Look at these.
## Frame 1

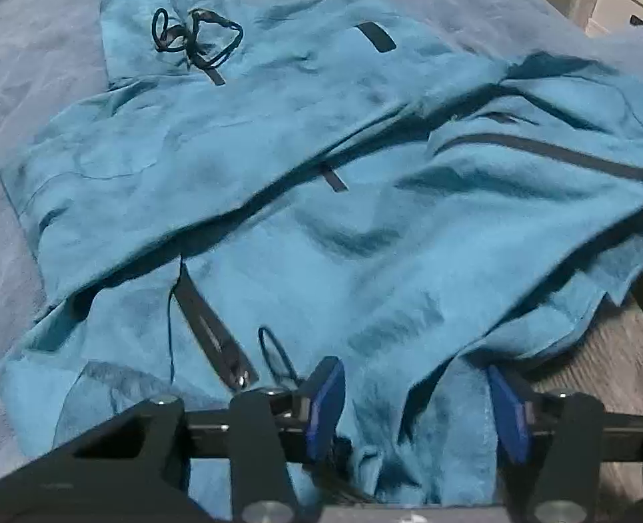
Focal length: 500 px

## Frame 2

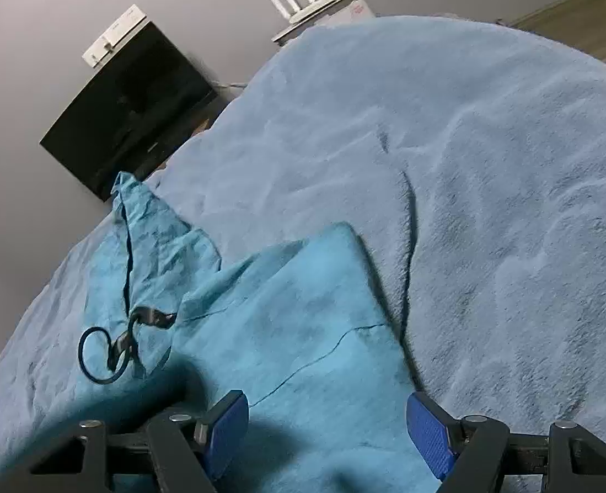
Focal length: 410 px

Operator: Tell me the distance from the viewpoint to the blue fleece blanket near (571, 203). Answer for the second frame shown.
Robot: 9.5 in
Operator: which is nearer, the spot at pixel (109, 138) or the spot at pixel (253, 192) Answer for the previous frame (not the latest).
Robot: the spot at pixel (253, 192)
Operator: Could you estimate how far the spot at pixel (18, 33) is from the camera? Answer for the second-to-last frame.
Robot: 30.0 in
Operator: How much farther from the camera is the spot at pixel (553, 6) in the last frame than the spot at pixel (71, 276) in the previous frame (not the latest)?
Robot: 55.3 in
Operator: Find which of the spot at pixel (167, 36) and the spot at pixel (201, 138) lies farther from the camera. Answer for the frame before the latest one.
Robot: the spot at pixel (167, 36)
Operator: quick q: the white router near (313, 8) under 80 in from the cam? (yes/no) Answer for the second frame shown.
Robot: yes
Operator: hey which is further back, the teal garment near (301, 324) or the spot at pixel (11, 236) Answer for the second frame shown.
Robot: the spot at pixel (11, 236)
